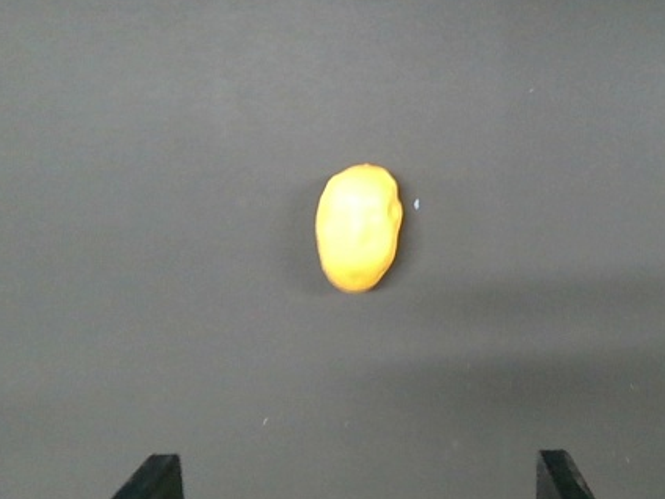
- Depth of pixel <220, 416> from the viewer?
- 50.8 centimeters
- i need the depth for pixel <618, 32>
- 43.5 centimeters
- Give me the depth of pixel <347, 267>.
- 43.3 centimeters
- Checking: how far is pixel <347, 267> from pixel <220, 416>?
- 17.7 centimeters
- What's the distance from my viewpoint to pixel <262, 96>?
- 46.9 centimeters
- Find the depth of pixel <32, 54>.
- 48.1 centimeters
